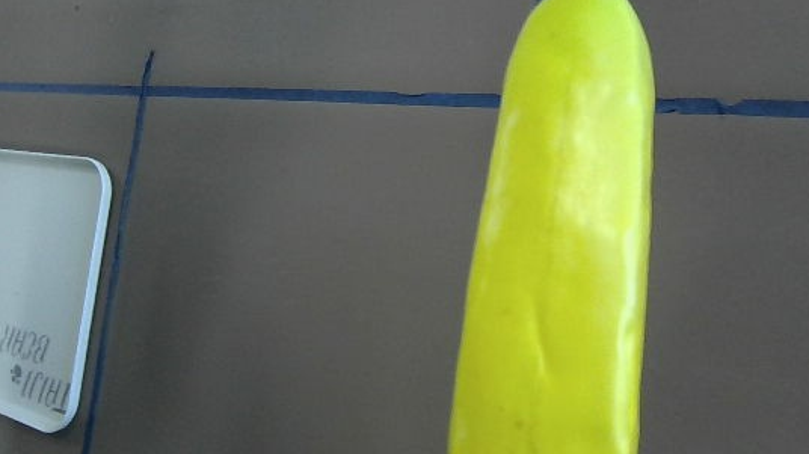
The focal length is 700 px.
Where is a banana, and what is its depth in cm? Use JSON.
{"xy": [545, 424], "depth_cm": 12.5}
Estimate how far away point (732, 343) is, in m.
0.410
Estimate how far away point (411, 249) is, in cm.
51.5
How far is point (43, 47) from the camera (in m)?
0.749
